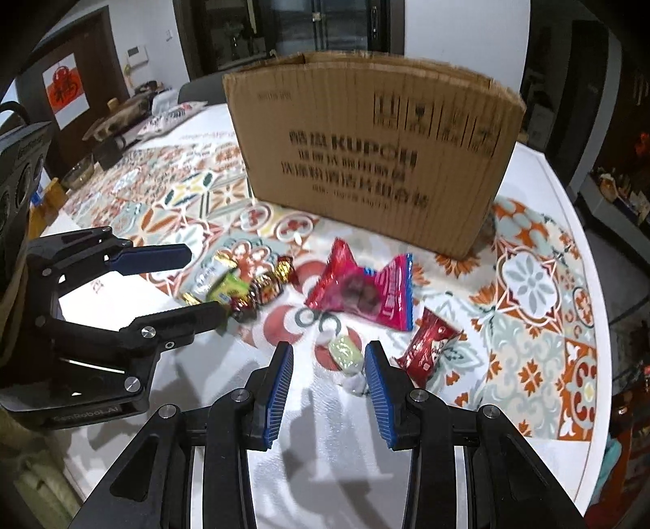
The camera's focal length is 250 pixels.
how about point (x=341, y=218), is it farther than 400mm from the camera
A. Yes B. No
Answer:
B
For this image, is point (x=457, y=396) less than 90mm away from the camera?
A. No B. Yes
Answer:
A
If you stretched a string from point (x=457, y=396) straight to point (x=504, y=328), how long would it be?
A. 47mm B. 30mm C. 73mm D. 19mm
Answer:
C
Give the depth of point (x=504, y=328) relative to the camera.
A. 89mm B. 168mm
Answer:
B
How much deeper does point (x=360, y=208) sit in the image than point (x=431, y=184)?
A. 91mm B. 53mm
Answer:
B
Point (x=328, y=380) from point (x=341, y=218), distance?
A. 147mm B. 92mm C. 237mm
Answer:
A
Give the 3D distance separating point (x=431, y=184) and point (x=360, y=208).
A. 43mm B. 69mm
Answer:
B
